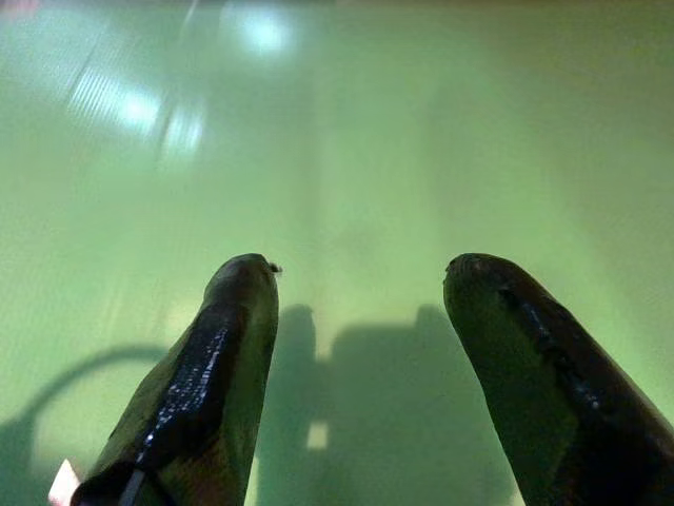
How much more distant than the spot at pixel (344, 409) is the spot at pixel (97, 84), in m? No need to be exact. Tell me briefly.
=> About 0.12 metres.
How much more distant than the spot at pixel (57, 466) is the spot at pixel (264, 198), in m? No need to be exact. Tell me briefly.
=> About 0.07 metres.
How much more distant than the spot at pixel (62, 393) is the spot at pixel (120, 150), in m? No need to be exact. Tell me briefly.
=> About 0.08 metres.
